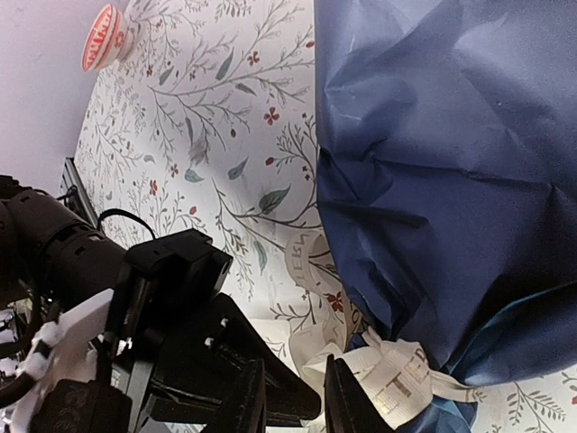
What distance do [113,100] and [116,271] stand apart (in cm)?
41.1

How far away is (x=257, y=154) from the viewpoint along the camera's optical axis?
239 millimetres

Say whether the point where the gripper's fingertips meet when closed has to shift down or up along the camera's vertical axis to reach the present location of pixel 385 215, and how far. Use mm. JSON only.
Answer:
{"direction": "up", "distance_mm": 52}

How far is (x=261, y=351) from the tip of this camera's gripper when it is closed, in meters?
0.057

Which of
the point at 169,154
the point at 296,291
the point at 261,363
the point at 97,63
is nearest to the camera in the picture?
the point at 261,363

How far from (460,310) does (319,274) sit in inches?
4.51

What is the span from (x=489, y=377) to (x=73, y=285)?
0.617 feet

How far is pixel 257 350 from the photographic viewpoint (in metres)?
0.146

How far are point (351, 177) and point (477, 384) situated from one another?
113 millimetres

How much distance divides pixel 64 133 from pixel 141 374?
2.182 feet

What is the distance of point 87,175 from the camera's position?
473mm

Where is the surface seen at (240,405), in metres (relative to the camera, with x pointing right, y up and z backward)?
(-0.013, -0.048, -0.067)

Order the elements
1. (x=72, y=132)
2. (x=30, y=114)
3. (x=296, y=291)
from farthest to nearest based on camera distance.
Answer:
(x=72, y=132) > (x=30, y=114) > (x=296, y=291)

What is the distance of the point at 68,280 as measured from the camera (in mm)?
116

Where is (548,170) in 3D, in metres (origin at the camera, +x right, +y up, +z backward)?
(0.112, 0.019, -0.100)

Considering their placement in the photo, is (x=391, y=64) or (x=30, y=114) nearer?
(x=391, y=64)

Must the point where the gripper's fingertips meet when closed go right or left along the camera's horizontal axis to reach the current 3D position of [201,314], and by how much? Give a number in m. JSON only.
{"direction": "left", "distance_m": 0.043}

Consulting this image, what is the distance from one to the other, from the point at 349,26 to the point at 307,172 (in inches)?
4.47

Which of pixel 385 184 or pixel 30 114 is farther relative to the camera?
pixel 30 114

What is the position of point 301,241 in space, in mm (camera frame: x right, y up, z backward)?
(8, -18, -210)

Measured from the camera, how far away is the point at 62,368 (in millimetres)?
73

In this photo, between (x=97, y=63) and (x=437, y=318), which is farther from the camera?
(x=97, y=63)

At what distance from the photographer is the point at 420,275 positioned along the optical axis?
0.113m

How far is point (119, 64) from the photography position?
1.359 ft

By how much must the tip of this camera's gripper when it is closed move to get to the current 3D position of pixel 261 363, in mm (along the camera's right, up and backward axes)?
(-11, 2, -3)

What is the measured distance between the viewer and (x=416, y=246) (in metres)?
0.114

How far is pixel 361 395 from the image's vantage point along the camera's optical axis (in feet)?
0.224
